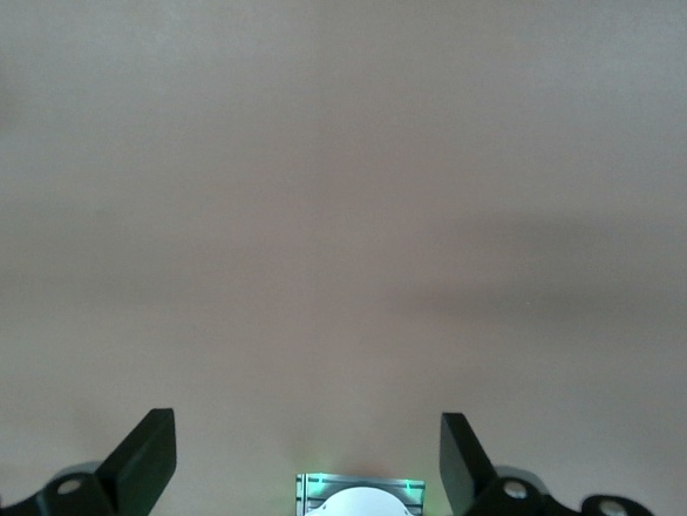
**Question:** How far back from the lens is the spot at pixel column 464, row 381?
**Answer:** 62.1 centimeters

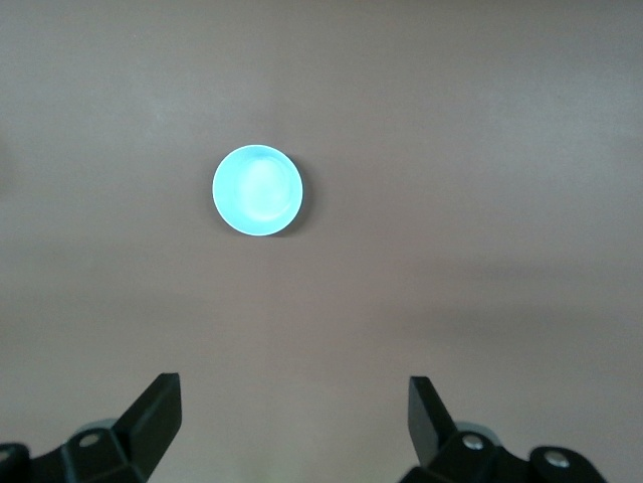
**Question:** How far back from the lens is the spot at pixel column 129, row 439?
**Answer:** 11.2 centimeters

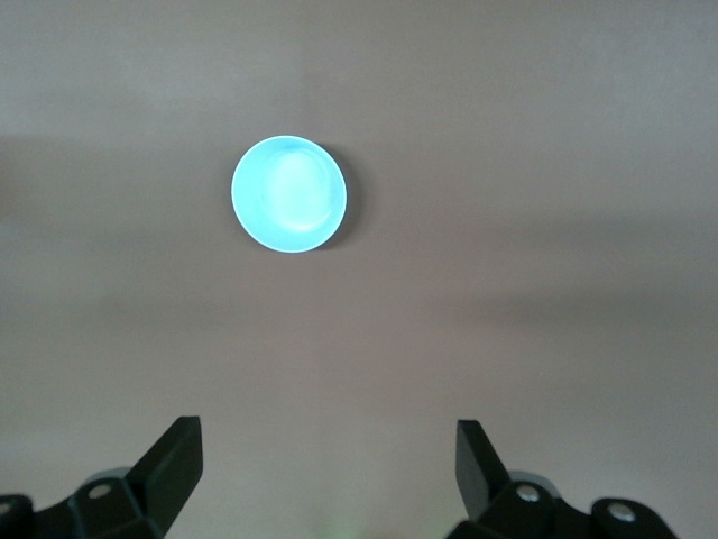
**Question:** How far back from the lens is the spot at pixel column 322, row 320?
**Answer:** 53.1 centimeters

